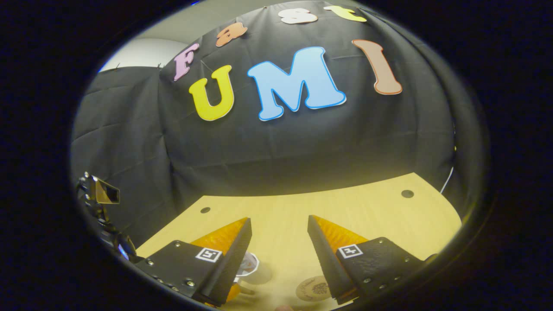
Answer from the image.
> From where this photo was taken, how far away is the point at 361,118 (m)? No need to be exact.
The point at 361,118 sits 0.41 meters from the camera.
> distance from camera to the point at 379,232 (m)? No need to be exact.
The z-distance from the camera to the point at 379,232 is 0.25 meters.
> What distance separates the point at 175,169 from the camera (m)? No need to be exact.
The point at 175,169 has a depth from the camera of 0.85 meters.
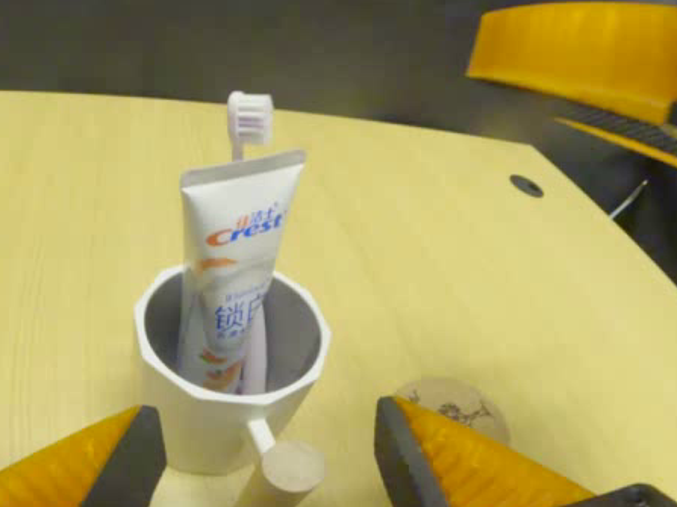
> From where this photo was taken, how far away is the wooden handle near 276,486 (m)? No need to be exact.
The wooden handle near 276,486 sits 0.15 meters from the camera.
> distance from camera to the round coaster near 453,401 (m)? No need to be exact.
The z-distance from the camera to the round coaster near 453,401 is 0.34 meters.
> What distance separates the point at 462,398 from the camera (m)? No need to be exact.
The point at 462,398 has a depth from the camera of 0.34 meters.
